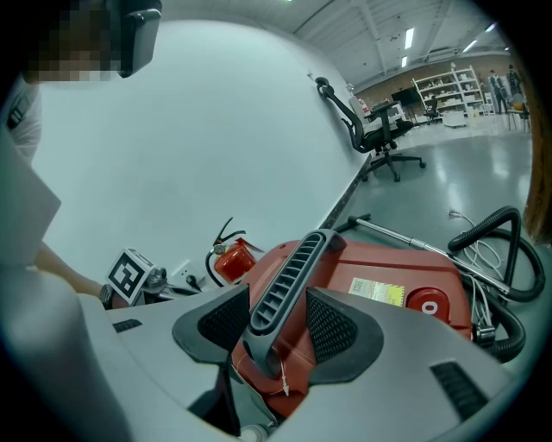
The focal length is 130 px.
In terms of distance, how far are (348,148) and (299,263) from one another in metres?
1.55

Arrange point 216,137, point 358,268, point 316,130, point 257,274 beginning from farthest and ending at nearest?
point 316,130 → point 216,137 → point 257,274 → point 358,268

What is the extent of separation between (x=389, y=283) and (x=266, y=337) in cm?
10.6

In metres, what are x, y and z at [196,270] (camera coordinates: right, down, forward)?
(-0.306, 0.183, 0.413)

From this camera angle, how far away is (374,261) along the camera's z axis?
10.4 cm

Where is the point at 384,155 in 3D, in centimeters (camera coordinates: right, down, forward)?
(112.5, -69.8, 109.3)

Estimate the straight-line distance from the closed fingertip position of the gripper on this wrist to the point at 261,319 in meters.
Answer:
0.03

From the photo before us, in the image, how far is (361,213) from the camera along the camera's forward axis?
837 millimetres

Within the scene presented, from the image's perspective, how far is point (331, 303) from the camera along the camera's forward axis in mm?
75

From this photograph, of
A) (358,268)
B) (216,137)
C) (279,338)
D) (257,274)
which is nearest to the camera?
(279,338)

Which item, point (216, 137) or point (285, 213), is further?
point (285, 213)

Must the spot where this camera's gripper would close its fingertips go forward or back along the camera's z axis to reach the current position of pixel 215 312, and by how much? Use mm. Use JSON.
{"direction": "back", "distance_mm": 44}

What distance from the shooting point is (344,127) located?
1.20 metres

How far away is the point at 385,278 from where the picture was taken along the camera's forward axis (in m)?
0.09

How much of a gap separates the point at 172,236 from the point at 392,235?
2.917 feet

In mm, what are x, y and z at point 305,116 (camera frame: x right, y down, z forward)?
(196, -777, 816)

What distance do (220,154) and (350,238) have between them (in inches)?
31.26

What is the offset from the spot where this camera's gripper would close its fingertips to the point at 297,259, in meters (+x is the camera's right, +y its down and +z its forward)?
(0.023, -0.018, 0.007)

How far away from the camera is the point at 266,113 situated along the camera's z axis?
61.8cm

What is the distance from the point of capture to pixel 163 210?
1.192 ft

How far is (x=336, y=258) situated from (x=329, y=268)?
0.01 meters

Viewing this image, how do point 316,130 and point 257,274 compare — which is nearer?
point 257,274

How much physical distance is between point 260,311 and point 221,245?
327 millimetres

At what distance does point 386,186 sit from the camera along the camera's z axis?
929 mm

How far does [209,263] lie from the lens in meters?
0.40

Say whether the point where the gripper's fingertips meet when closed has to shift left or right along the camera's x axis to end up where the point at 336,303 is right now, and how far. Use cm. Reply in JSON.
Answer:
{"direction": "right", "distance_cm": 4.5}

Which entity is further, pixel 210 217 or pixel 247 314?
pixel 210 217
